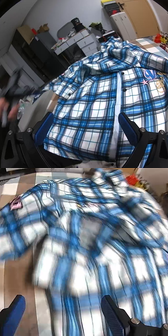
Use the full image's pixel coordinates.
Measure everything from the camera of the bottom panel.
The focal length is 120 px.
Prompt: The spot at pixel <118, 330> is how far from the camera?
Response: 0.067 metres

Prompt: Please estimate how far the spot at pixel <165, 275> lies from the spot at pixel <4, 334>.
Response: 0.224 metres

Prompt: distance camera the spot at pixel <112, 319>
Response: 0.080 metres

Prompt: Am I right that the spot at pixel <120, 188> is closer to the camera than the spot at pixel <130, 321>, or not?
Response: no

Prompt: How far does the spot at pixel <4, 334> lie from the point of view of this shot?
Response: 0.051 metres

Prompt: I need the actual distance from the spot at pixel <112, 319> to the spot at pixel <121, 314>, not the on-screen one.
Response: 0.009 metres

